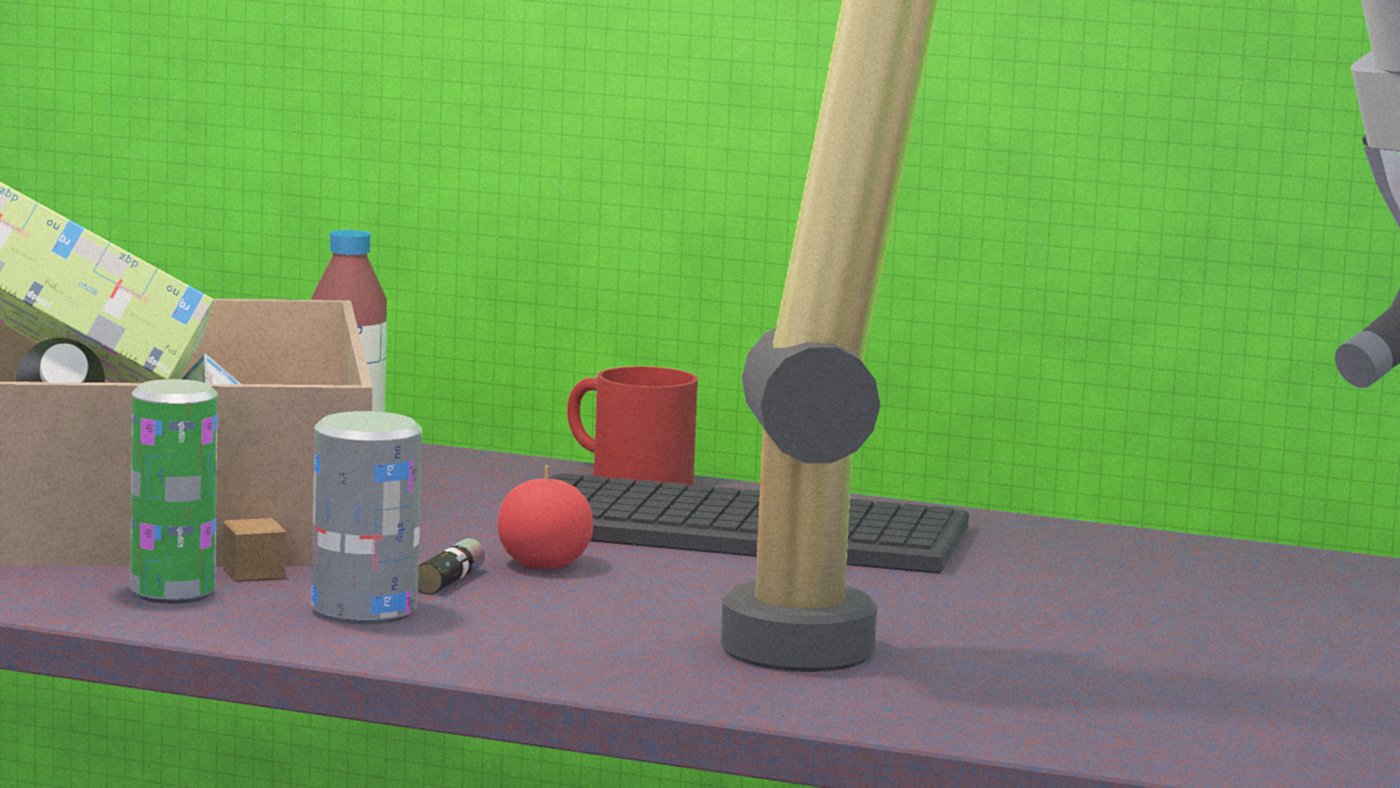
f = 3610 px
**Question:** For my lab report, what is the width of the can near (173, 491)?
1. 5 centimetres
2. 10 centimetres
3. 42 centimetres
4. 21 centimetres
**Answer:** 1.

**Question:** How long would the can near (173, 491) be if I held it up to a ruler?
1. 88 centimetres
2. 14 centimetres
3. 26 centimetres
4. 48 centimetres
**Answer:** 2.

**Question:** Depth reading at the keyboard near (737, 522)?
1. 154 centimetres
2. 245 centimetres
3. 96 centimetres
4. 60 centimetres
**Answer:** 2.

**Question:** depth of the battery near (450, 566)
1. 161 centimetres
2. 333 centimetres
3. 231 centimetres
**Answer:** 3.

